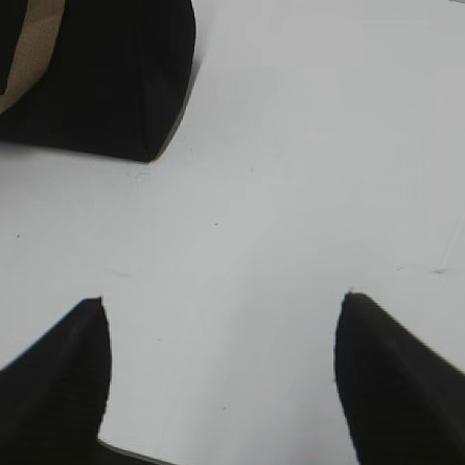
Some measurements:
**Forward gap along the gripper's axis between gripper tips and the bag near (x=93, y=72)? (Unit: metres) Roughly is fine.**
Ignoring sideways offset, the bag near (x=93, y=72) is ahead of the fingertips along the approach axis by 0.30 m.

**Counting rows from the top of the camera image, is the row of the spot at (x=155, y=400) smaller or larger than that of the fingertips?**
The row number is larger for the spot at (x=155, y=400).

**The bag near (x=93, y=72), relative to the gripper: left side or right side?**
Measured against the claw, the bag near (x=93, y=72) lies left.

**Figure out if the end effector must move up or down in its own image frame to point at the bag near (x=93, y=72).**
Going by the hand-eye camera, the hand must shift toward the bag near (x=93, y=72) up.

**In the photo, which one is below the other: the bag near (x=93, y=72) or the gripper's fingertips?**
In the photo, the gripper's fingertips are below the bag near (x=93, y=72).

